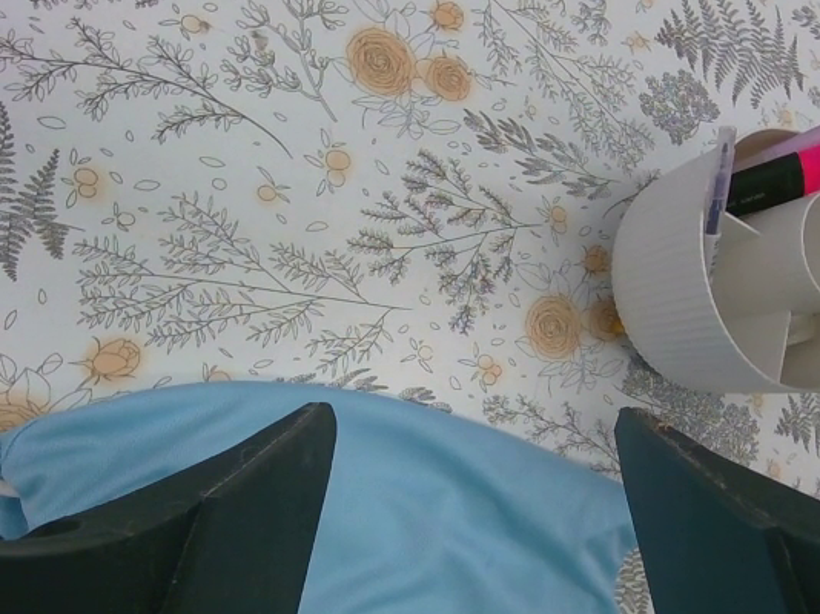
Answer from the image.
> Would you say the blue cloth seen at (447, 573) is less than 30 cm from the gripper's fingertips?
yep
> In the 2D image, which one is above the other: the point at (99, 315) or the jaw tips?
the point at (99, 315)
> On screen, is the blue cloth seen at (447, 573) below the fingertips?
yep
